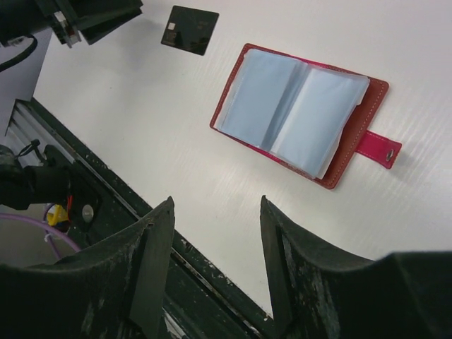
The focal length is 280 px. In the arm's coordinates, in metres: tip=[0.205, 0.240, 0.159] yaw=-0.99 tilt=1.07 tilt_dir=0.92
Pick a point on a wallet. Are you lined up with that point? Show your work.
Wallet: at (304, 112)
Going straight down, the gripper lands at: (299, 203)
Error right in the image ≈ 0.013 m
Error up in the image ≈ 0.085 m
Image right, in the arm's axes = (cos(yaw), sin(yaw)) = (cos(-0.99), sin(-0.99)) = (0.549, -0.836)
Image up, in the arm's axes = (-sin(yaw), cos(yaw)) = (0.836, 0.549)
Move = error right * image right + error up * image up = 0.013 * (0.549, -0.836) + 0.085 * (0.836, 0.549) = (0.078, 0.036) m
New position = tip + move = (0.205, 0.240) + (0.078, 0.036) = (0.283, 0.276) m
Length of the move = sqrt(0.078^2 + 0.036^2) = 0.086 m
Lined up (within 0.02 m)? 0.086 >= 0.02, so no
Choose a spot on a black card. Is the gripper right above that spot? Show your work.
Black card: at (188, 30)
Going straight down, the gripper lands at: (299, 203)
Error right in the image ≈ -0.135 m
Error up in the image ≈ 0.225 m
Image right, in the arm's axes = (cos(yaw), sin(yaw)) = (cos(-0.99), sin(-0.99)) = (0.549, -0.836)
Image up, in the arm's axes = (-sin(yaw), cos(yaw)) = (0.836, 0.549)
Move = error right * image right + error up * image up = -0.135 * (0.549, -0.836) + 0.225 * (0.836, 0.549) = (0.114, 0.236) m
New position = tip + move = (0.205, 0.240) + (0.114, 0.236) = (0.319, 0.476) m
Length of the move = sqrt(0.114^2 + 0.236^2) = 0.262 m
Lined up (within 0.02 m)? 0.262 >= 0.02, so no
